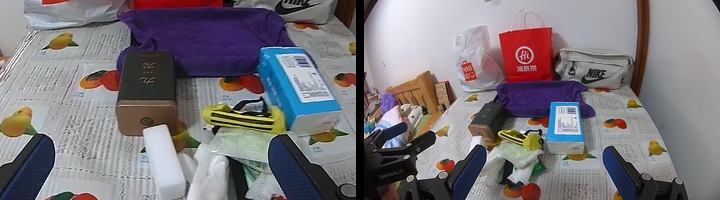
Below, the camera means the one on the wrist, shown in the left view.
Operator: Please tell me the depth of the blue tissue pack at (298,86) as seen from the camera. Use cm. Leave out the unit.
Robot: 34.2
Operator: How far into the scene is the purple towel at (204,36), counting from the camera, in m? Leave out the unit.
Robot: 0.555
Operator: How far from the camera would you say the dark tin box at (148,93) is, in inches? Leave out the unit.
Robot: 13.1
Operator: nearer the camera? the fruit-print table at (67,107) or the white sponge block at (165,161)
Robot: white sponge block
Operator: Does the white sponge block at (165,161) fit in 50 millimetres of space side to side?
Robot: yes
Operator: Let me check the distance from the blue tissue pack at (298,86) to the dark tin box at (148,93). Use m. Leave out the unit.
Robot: 0.221
